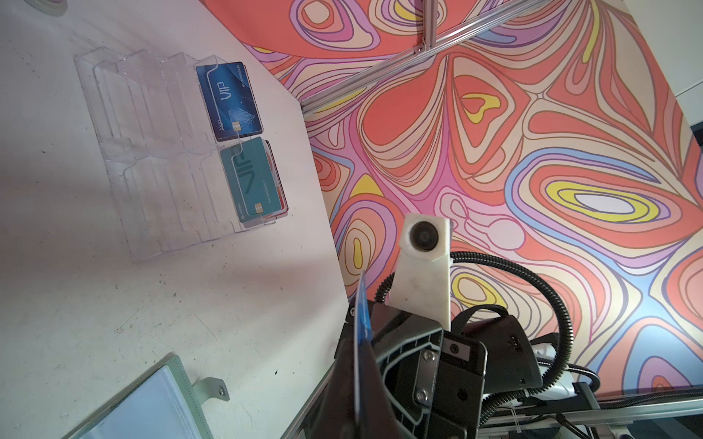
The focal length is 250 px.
<question>How far apart are the sage-green card holder at 144,406 and point 412,373 in real space, point to point? A rough figure will do.</question>
<answer>About 9 in, straight-line.</answer>
<question>Can you tell me whether the sage-green card holder at 144,406 or the dark blue credit card at 230,101 is closer to the camera?</question>
<answer>The sage-green card holder is closest.</answer>
<question>am i right that point 412,373 is further from camera than point 523,319</question>
<answer>no</answer>
<question>Camera-to-point 169,381 range? A rough figure will do.</question>
<answer>It's roughly 9 in from the lens.</answer>
<question>Find the distance between point 481,32 and the dark blue credit card at 230,101. A rough figure will do.</question>
<answer>About 32 in, straight-line.</answer>
<question>Point 481,32 is how far from the camera? A rough figure will do.</question>
<answer>Roughly 30 in.</answer>
